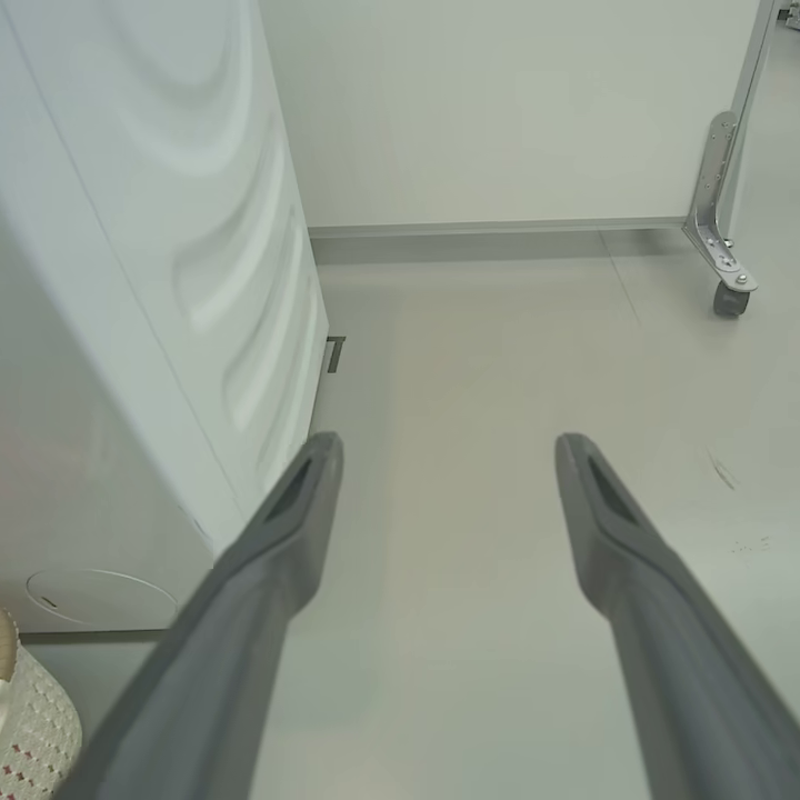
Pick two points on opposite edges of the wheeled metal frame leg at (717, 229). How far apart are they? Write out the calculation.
Real span ~ 26.6 cm
Edges: (707, 141), (727, 316)
Apparent span = sqrt((727 - 707)**2 + (316 - 141)**2) = 176 px
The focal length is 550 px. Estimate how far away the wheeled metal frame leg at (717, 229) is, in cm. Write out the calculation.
Depth = focal length * real span / apparent span = 550 * 26.6 / 176 = 83.1 cm
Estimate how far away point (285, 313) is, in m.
0.601
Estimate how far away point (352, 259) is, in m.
1.039
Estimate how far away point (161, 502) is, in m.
0.346
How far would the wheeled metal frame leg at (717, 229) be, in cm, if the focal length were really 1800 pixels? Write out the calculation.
Depth = focal length * real span / apparent span = 1800 * 26.6 / 176 = 272.0 cm
